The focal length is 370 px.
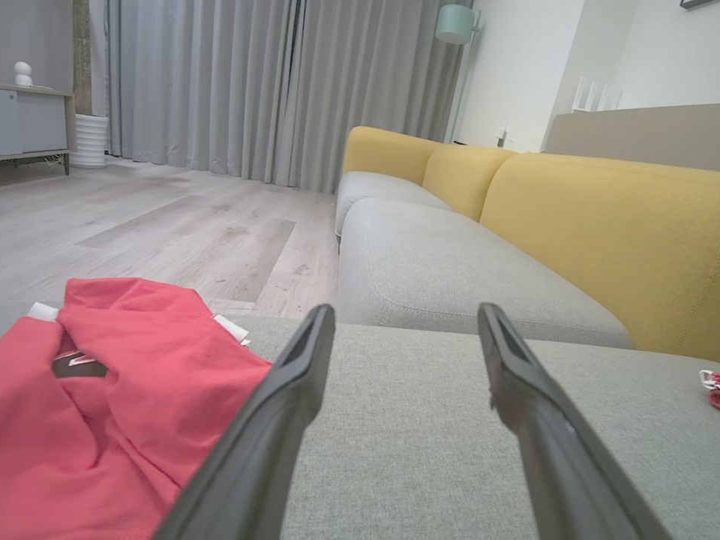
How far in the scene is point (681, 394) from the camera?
1.229ft

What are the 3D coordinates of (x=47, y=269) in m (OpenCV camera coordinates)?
(-0.974, 0.000, 1.234)

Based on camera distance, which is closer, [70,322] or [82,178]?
[70,322]

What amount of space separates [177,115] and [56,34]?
909 mm

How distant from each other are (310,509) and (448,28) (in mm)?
3318

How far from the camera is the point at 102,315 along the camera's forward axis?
263 millimetres

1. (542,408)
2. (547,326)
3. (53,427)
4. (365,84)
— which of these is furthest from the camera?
(365,84)

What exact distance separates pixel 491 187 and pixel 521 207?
32.0 centimetres

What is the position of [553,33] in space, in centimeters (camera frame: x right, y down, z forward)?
(97.7, -120.9, 178.6)

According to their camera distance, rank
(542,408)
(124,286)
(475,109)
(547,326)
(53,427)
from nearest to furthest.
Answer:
1. (542,408)
2. (53,427)
3. (124,286)
4. (547,326)
5. (475,109)

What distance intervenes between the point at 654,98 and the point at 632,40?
1.250 ft

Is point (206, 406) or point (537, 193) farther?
point (537, 193)

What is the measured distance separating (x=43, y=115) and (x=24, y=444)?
104.76 inches

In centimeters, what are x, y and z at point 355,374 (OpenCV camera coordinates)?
(-0.3, 9.4, 32.6)

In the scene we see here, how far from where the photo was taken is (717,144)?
2.924 feet

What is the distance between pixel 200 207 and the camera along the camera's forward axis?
7.482 ft

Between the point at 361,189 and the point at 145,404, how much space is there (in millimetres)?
1752

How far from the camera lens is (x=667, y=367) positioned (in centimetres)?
45.5

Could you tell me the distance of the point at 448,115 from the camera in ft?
11.30

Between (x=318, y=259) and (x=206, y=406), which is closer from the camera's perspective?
(x=206, y=406)

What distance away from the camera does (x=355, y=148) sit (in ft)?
8.95

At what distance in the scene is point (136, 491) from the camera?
0.603 feet

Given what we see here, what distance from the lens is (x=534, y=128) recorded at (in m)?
1.85
